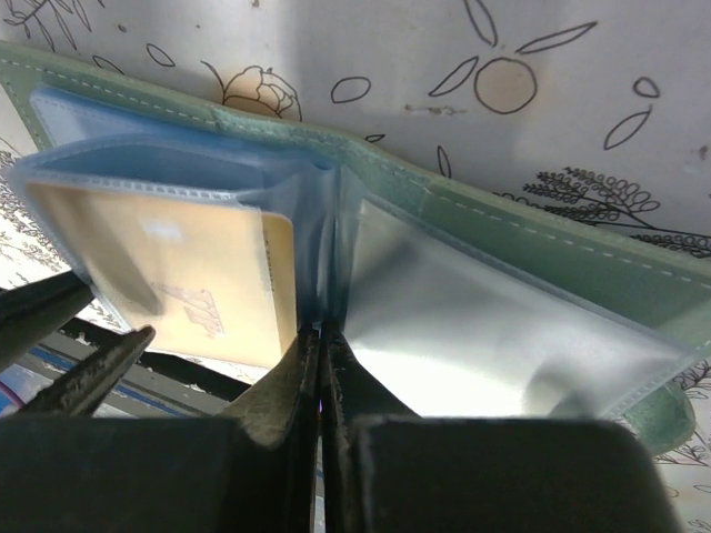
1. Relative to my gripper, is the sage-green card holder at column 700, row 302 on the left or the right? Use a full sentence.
In the photo, the sage-green card holder at column 700, row 302 is found to the right of the gripper.
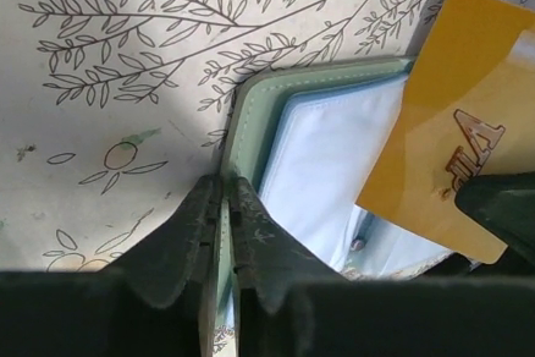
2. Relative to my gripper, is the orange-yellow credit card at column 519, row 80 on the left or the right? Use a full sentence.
In the photo, the orange-yellow credit card at column 519, row 80 is found to the right of the gripper.
